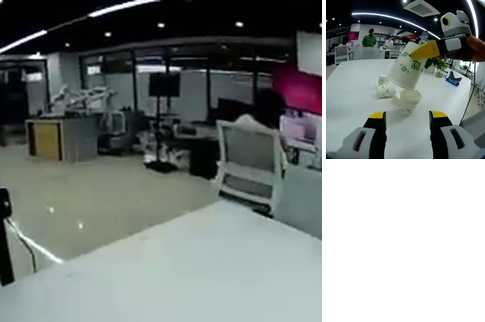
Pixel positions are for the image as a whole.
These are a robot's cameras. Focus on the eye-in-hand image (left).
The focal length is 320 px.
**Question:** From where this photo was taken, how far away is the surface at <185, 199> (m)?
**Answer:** 3.358 m

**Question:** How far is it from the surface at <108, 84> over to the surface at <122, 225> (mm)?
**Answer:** 4033 mm

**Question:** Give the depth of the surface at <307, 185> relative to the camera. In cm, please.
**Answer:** 99.5 cm

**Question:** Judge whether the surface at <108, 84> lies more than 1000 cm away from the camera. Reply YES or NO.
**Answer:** NO

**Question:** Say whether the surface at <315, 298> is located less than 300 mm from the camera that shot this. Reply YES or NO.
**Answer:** NO

